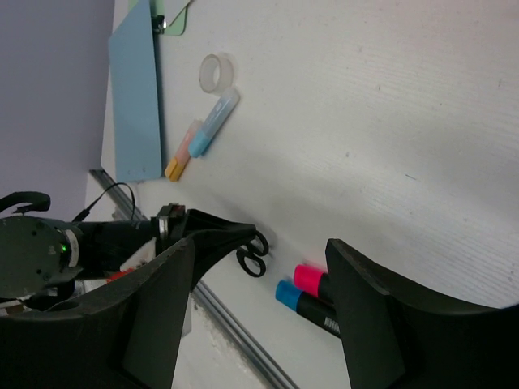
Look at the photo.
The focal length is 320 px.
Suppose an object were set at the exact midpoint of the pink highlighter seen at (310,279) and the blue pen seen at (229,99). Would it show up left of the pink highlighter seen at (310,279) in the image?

yes

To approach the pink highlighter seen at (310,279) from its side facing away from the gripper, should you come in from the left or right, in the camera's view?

right

